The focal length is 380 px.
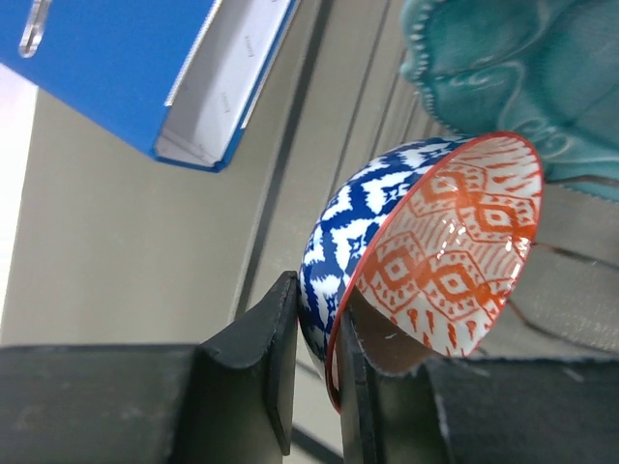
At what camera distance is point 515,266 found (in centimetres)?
17.0

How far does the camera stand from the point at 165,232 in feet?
0.997

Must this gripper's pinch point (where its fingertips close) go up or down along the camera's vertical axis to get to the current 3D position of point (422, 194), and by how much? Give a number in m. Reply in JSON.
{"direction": "up", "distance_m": 0.035}

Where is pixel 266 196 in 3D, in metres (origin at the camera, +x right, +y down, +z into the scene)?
(-0.034, -0.025, 0.267)

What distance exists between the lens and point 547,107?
0.128 m

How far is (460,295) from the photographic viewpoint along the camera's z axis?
177 millimetres

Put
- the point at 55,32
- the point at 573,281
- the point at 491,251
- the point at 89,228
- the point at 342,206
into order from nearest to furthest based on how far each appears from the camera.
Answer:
the point at 342,206 → the point at 491,251 → the point at 573,281 → the point at 55,32 → the point at 89,228

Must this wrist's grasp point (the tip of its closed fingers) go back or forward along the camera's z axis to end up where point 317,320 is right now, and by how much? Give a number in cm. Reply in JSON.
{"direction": "back", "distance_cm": 3.9}

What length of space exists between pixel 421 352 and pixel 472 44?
0.247 ft

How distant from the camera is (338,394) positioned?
0.116 metres

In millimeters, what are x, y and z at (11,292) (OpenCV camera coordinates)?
(-315, 62, 388)

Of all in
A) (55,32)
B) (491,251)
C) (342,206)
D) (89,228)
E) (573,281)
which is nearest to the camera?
(342,206)

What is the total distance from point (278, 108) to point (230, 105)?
36 mm

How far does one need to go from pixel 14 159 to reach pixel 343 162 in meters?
0.365

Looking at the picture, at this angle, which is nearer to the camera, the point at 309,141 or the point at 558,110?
the point at 558,110

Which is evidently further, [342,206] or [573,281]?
[573,281]

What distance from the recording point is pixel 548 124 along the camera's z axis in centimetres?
14.0

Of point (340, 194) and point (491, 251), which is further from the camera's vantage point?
point (491, 251)

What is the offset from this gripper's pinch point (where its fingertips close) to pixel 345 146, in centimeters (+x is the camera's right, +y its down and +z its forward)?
(1.9, -7.4, 9.3)

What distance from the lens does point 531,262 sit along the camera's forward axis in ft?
0.673

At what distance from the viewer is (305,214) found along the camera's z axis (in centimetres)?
25.6

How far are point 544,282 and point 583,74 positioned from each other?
0.438 ft

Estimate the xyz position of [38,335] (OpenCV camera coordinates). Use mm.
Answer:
(-277, 104, 375)

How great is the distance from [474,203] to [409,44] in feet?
0.283

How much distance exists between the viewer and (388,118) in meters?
0.231

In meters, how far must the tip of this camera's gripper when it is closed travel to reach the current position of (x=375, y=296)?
0.031
